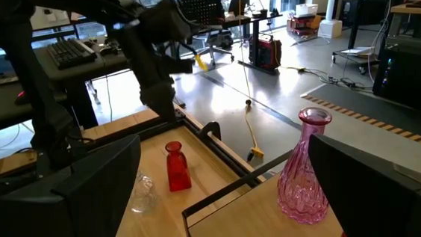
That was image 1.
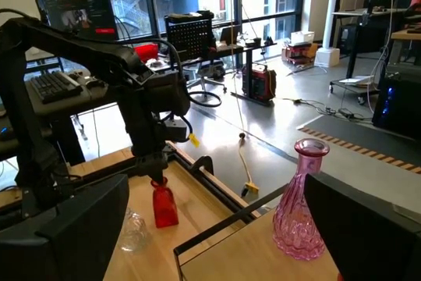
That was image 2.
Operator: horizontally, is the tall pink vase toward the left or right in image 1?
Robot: right
